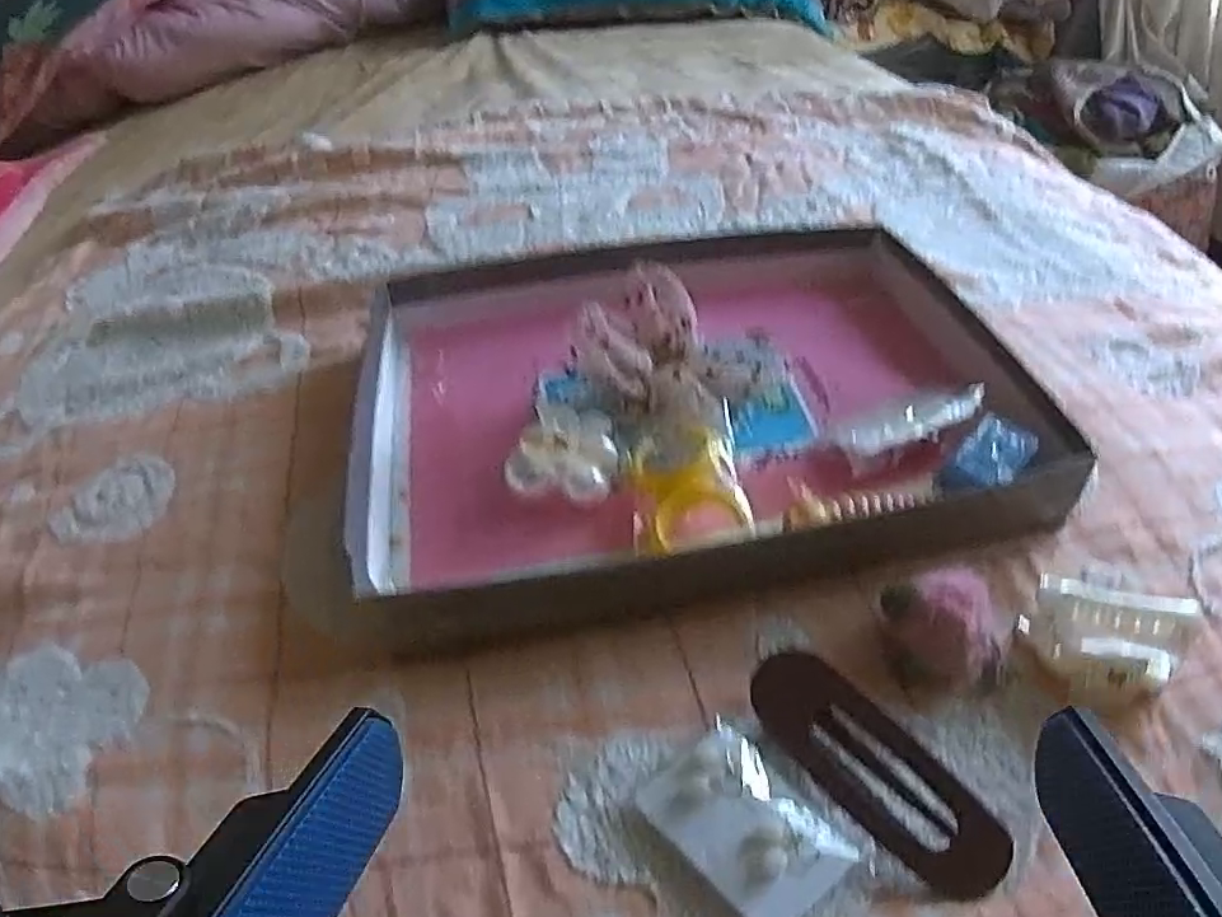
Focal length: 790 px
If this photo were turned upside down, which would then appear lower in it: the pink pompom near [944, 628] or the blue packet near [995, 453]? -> the blue packet
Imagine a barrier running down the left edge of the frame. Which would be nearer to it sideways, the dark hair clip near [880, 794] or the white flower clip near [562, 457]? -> the white flower clip
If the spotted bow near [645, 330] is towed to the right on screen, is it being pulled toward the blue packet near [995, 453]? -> yes
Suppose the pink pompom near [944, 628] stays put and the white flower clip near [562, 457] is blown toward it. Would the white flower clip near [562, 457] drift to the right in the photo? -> yes
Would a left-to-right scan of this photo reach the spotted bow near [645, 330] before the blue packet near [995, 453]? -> yes
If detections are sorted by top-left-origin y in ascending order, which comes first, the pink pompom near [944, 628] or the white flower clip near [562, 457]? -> the white flower clip
